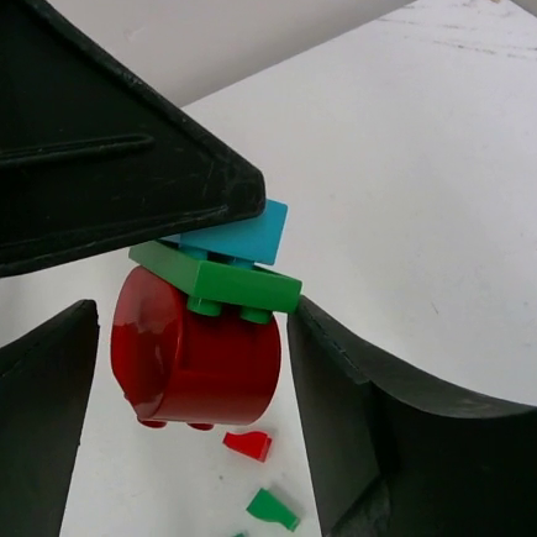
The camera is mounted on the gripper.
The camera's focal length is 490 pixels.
From where the picture was taken, the green plastic brick seen at (261, 289) is about 0.13 m away.
Edge to edge, the green plastic brick seen at (261, 289) spans 0.01 m.
